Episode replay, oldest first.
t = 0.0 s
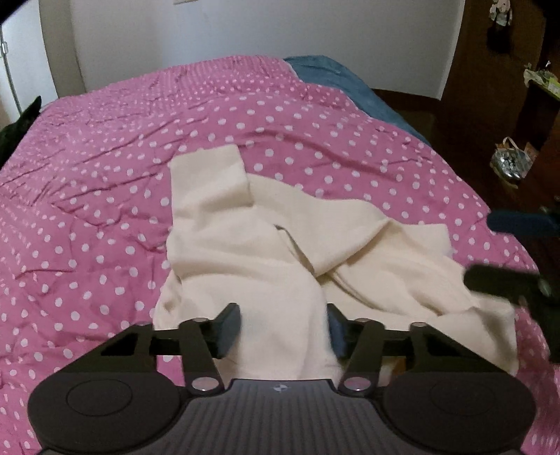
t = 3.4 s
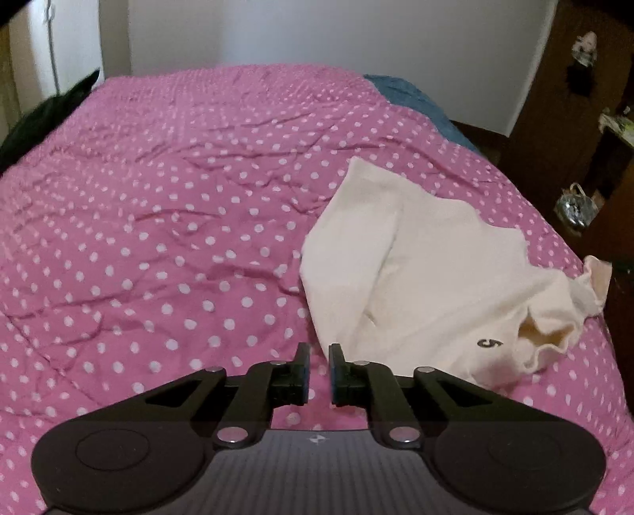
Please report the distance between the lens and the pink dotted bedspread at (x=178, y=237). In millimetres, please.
250
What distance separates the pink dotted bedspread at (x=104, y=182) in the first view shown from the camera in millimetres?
255
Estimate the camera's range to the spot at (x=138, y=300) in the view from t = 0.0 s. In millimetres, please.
211
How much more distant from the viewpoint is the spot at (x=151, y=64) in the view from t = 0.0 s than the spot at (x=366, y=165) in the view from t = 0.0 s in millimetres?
1111
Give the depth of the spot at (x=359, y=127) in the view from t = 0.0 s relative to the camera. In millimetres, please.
331
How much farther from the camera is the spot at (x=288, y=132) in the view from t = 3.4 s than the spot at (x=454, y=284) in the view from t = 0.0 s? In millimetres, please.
199
